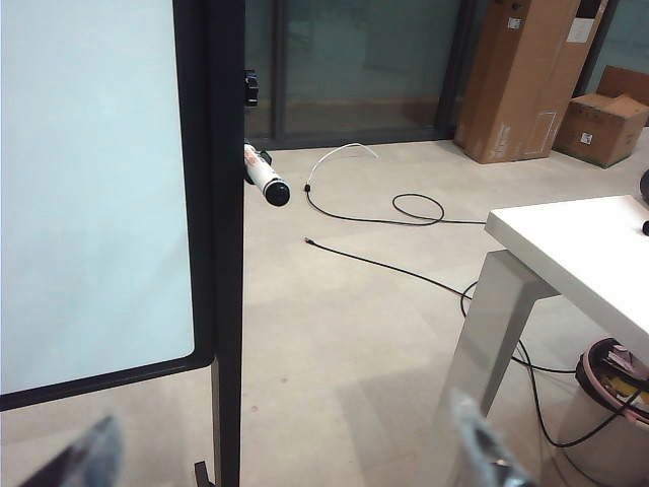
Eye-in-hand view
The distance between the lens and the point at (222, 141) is 0.28 metres.
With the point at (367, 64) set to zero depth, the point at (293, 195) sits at -0.45 metres.
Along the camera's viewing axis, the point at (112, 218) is 0.30 metres out.
